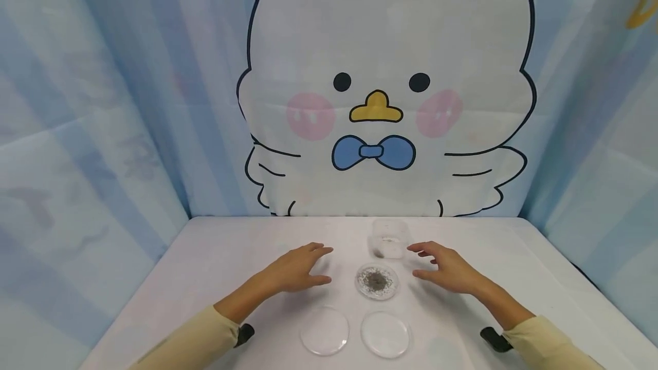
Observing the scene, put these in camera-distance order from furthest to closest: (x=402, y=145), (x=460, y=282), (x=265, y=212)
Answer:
(x=265, y=212)
(x=402, y=145)
(x=460, y=282)

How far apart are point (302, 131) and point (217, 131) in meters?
0.192

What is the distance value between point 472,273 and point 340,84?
1.563 feet

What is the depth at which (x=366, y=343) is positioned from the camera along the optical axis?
44.7 cm

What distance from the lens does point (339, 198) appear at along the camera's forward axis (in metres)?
0.711

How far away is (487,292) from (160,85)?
750 millimetres

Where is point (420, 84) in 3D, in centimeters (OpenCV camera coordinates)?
(19.8, -23.8, 52.5)

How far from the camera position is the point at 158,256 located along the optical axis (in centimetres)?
59.2

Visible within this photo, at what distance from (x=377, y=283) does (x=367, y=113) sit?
1.396ft

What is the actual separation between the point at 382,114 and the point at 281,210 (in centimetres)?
40.6

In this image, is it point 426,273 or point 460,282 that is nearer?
point 460,282

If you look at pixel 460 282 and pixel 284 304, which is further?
pixel 284 304

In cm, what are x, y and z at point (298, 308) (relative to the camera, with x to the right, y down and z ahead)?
(-5.8, 26.8, 49.7)

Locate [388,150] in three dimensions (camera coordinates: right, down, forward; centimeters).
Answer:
(15.6, -10.3, 63.4)

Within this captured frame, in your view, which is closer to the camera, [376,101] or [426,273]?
[426,273]

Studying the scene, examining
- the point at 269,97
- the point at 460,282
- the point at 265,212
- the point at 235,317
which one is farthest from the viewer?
the point at 265,212

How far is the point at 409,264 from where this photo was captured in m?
0.588

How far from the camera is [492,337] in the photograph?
1.379ft

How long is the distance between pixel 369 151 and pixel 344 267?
0.325 metres

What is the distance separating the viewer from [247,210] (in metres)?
0.718

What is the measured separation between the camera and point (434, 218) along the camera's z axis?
74.0cm

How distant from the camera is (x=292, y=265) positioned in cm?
45.7

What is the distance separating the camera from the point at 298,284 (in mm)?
433
